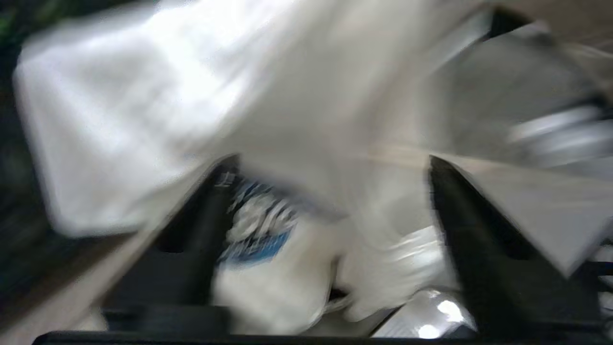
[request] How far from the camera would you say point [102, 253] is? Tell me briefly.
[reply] 85.4 cm, roughly.
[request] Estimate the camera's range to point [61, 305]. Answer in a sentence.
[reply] That's 82.4 cm.
